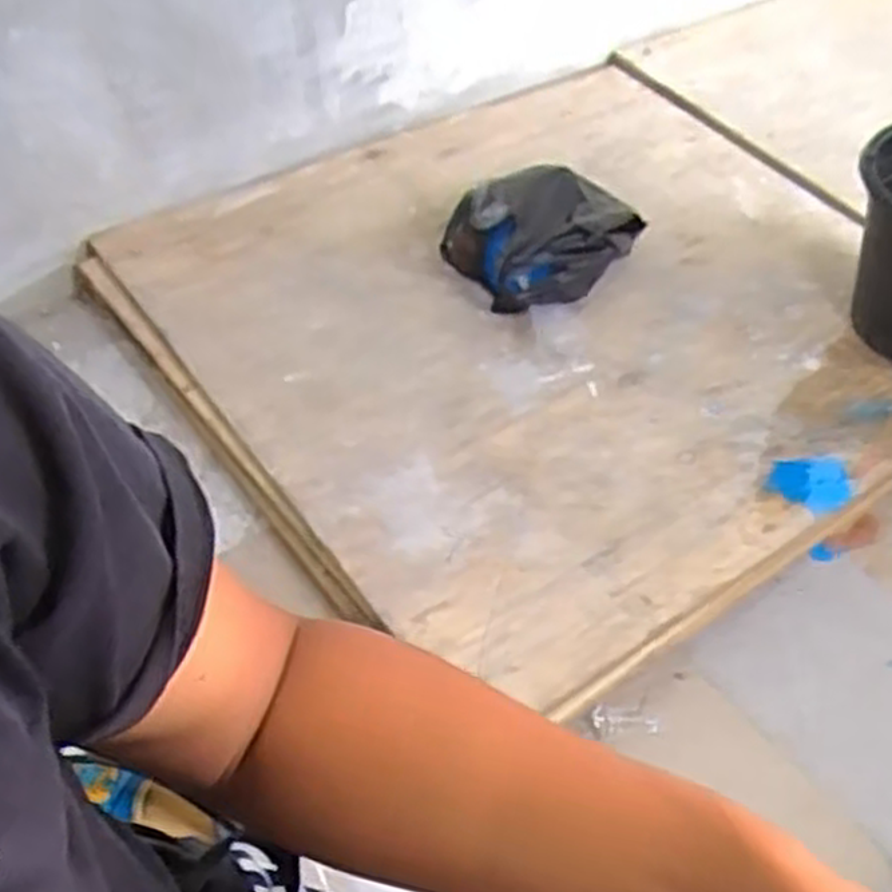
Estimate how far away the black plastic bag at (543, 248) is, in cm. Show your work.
Endpoints: (493, 311), (611, 194)
Actual size ≈ 26.8 cm
Size in pixels = √((611 − 493)² + (311 − 194)²) = 166 px
Focal length ≈ 980 px
Distance from the camera = focal length × actual size / size in pixels = 980 × 26.8 / 166 = 158.2 cm
